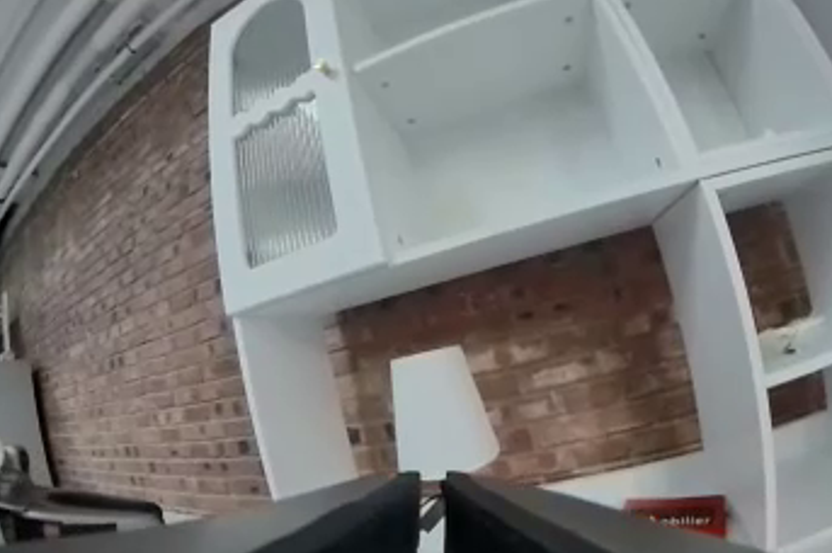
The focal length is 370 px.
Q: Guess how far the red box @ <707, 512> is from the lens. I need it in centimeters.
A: 43.7
